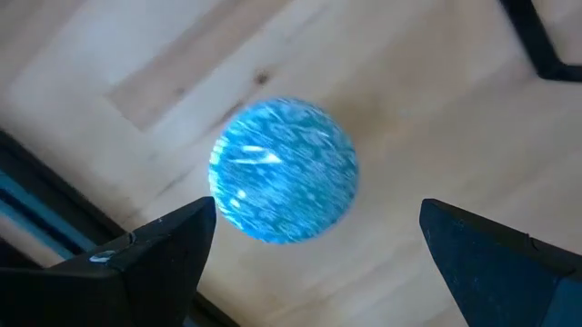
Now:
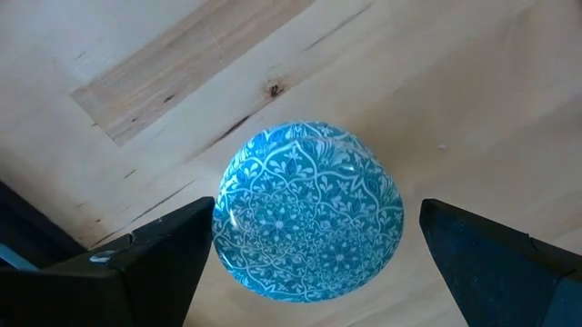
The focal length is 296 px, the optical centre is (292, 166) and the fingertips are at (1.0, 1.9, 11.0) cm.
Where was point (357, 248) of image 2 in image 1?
[324, 188]
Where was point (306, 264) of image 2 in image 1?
[286, 205]
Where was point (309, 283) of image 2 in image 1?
[290, 222]
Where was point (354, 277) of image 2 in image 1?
[325, 214]
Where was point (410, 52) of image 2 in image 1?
[362, 38]
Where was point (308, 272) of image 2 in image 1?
[288, 211]
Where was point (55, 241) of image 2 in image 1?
[94, 217]
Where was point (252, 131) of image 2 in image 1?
[241, 111]
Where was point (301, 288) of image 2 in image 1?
[284, 227]
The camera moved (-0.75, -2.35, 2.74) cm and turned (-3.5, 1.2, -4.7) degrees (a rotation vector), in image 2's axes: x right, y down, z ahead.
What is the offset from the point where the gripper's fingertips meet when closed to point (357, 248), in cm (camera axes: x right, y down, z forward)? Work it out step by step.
Match in image 1: (324, 188)
Lens distortion: small
Corrected for the turn = (324, 188) rotated by (3.5, -1.2, 4.7) degrees = (317, 172)
Shift in y = 172 - 248 = -76 px
Pixels from centre = 172 - 166 = 6 px
Depth = (focal length · move down - pixels from centre · move ahead) / shift = (296 · (-2.35) - 6 · 2.74) / (-76) = (-695.6 - 16.44) / (-76) = -712.04 / (-76) = 9.4 cm
Right of the camera = (x - centre x) · depth / focal length = (357 - 292) · 9.4 / 296 = 2.1 cm
Down from the camera = (y - centre y) · depth / focal length = (248 - 166) · 9.4 / 296 = 2.6 cm
From the fingertips = (right, down, depth) - fingertips = (2.1, 2.6, 9.4) - (1.0, 1.9, 11.0) = (1.1, 0.7, -1.6) cm
Would closing now pinch that exact spot? yes
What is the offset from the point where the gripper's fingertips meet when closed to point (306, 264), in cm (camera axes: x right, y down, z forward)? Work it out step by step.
Match in image 1: (286, 205)
Lens distortion: small
Corrected for the turn = (286, 205) rotated by (3.5, -1.2, 4.7) degrees = (277, 186)
Shift in y = 186 - 264 = -78 px
Pixels from centre = 186 - 166 = 20 px
Depth = (focal length · move down - pixels from centre · move ahead) / shift = (296 · (-2.35) - 20 · 2.74) / (-78) = (-695.6 - 54.8) / (-78) = -750.4 / (-78) = 9.6 cm
Right of the camera = (x - centre x) · depth / focal length = (306 - 292) · 9.6 / 296 = 0.5 cm
Down from the camera = (y - centre y) · depth / focal length = (264 - 166) · 9.6 / 296 = 3.2 cm
From the fingertips = (right, down, depth) - fingertips = (0.5, 3.2, 9.6) - (1.0, 1.9, 11.0) = (-0.5, 1.3, -1.4) cm
Would closing now pinch that exact spot? yes
